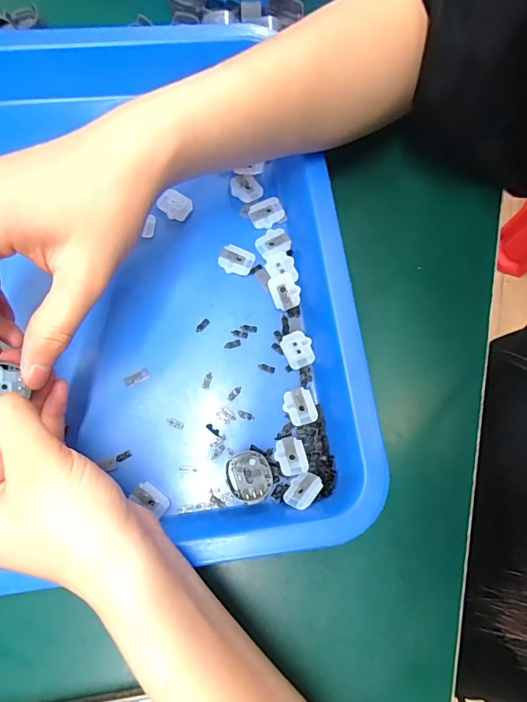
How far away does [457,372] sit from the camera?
27.3cm

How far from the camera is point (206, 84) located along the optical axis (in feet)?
0.680

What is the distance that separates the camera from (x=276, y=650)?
0.217 metres

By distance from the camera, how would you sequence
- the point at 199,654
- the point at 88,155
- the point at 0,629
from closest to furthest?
the point at 199,654 → the point at 88,155 → the point at 0,629

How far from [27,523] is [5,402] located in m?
0.050

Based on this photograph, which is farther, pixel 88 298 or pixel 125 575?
pixel 88 298

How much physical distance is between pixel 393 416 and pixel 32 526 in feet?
0.676

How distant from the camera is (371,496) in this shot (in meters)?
0.216

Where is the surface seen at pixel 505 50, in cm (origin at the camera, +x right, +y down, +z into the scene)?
(10.9, -13.5, 22.3)

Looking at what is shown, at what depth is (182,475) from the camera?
0.239 m

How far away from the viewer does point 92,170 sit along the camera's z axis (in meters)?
0.183

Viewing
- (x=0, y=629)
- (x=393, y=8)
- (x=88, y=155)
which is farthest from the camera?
(x=393, y=8)

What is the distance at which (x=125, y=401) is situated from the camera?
0.249 metres

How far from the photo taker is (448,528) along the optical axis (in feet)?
0.791

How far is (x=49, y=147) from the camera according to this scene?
0.611ft

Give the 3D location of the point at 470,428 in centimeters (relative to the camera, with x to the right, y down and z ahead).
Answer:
(12.2, 4.8, 26.2)

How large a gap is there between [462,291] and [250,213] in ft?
0.468

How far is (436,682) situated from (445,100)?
308mm

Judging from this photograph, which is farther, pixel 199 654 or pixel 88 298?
pixel 88 298

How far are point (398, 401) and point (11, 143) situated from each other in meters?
0.322

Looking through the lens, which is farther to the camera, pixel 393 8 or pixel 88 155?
pixel 393 8

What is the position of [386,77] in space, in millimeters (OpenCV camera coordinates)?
(62, -140, 248)

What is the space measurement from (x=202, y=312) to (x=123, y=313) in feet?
0.161
